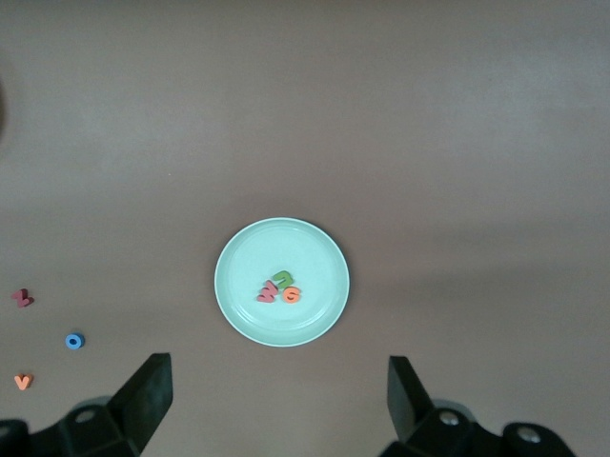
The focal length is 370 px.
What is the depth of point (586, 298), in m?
0.566
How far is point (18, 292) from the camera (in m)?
0.569
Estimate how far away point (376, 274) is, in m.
0.564
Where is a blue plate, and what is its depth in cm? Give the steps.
Position in the image: (276, 245)
Edges: (214, 282), (349, 282)
Size in the image = 349 - 214 = 135 px
Actual size: about 19.7 cm
Depth = focal length * actual size / size in the image = 370 * 19.7 / 135 = 54.0 cm
